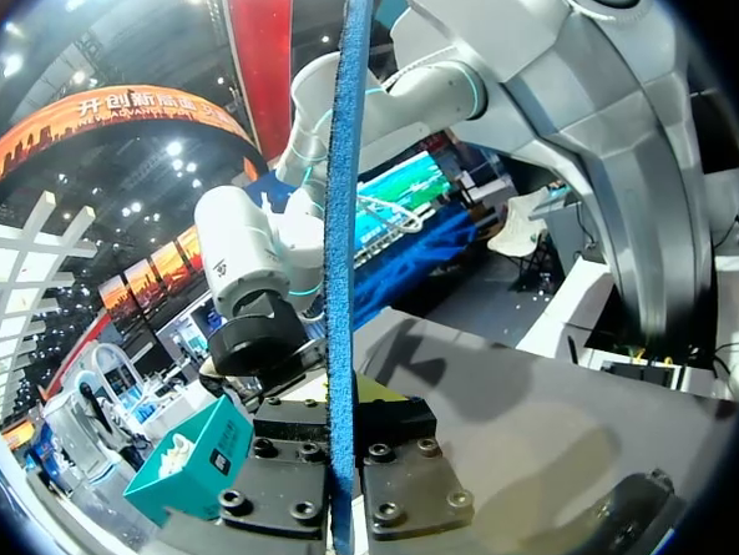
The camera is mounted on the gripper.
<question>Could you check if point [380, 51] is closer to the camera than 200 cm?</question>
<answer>nope</answer>
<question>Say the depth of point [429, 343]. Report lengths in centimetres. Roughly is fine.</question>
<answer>~59 cm</answer>
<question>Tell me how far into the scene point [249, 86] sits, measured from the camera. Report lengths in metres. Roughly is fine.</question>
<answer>~3.45 m</answer>
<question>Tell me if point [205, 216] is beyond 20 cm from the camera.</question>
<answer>yep</answer>
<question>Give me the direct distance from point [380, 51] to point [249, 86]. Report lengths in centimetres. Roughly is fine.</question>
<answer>~310 cm</answer>
